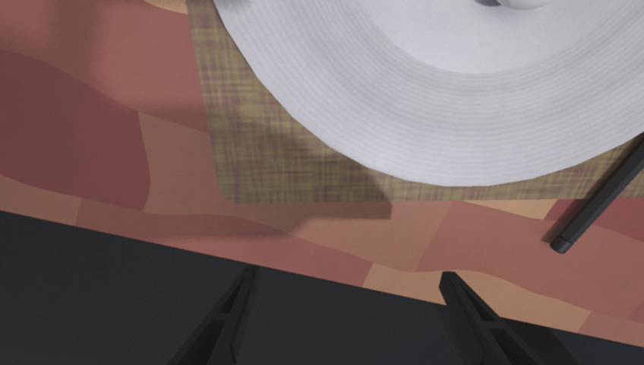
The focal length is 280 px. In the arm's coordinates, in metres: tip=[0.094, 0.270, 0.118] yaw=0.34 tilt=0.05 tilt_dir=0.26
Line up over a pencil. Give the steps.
Pencil: pixel (601, 199)
Where the gripper would land: (340, 220)
Error right in the image ≈ 0.136 m
Error up in the image ≈ 0.018 m
Image right, in the arm's axes = (cos(yaw), sin(yaw)) = (cos(0.34), sin(0.34)) = (0.943, 0.333)
Image up, in the arm's axes = (-sin(yaw), cos(yaw)) = (-0.333, 0.943)
Move = error right · image right + error up · image up = 0.136 · (0.943, 0.333) + 0.018 · (-0.333, 0.943) = (0.122, 0.062) m
New position = tip + move = (0.094, 0.270) + (0.122, 0.062) = (0.216, 0.332) m
Length of the move = √(0.122² + 0.062²) = 0.137 m
Already lined up (within 0.02 m)? 0.137 ≥ 0.02, so no
